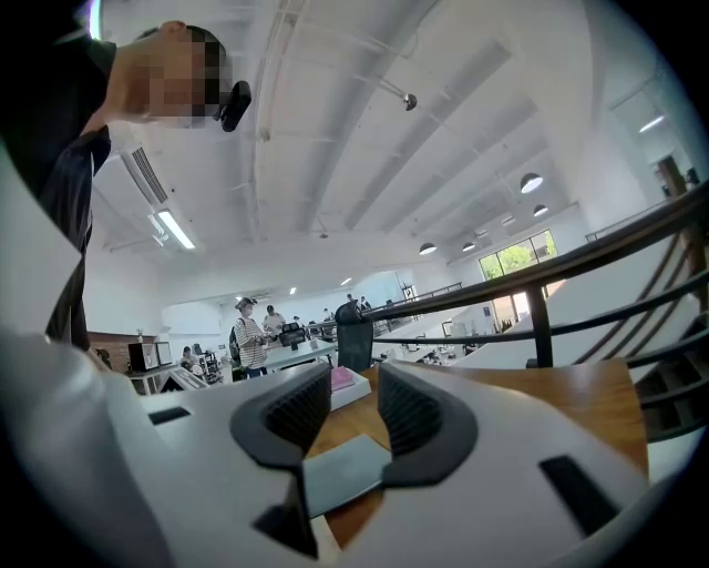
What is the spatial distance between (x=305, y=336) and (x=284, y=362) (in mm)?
1673

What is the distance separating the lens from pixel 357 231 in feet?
17.325

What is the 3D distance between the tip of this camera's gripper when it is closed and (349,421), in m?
0.487

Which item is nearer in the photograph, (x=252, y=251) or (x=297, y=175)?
(x=297, y=175)

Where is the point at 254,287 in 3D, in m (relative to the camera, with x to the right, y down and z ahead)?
(-2.407, 0.180, 3.669)

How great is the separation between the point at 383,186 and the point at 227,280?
4.290 metres

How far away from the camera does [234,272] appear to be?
3.541 metres

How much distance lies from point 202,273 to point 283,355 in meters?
3.286

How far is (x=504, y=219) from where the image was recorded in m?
4.345

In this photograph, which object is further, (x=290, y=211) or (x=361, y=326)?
(x=290, y=211)

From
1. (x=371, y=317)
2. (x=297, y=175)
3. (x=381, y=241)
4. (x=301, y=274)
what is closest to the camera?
(x=371, y=317)

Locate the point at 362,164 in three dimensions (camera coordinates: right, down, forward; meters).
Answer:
(0.174, -2.306, 2.934)

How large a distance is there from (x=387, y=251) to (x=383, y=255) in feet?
0.775

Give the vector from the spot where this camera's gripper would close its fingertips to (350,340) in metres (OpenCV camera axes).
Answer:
(-0.019, 0.403, 1.127)

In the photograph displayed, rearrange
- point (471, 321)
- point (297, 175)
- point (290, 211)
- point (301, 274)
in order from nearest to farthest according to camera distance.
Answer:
point (297, 175)
point (290, 211)
point (301, 274)
point (471, 321)

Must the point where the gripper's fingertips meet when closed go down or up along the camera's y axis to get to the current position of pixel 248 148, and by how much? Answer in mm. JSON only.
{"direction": "up", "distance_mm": 1820}

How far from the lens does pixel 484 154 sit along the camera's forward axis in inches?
104.54

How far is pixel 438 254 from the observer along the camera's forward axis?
20.143ft

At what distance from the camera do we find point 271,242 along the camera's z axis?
13.447 feet

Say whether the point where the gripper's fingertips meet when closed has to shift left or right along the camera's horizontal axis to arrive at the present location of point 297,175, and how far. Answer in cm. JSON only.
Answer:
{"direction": "left", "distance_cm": 102.7}

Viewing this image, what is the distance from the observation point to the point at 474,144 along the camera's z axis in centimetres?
254.7

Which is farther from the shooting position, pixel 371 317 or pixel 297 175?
pixel 297 175

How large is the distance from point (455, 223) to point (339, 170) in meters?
4.924

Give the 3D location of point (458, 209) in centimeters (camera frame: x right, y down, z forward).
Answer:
(328.3, -225.1, 453.2)

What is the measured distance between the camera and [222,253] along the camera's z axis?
3500 millimetres

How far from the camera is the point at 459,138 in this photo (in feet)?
7.895

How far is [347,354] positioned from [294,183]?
3095 millimetres
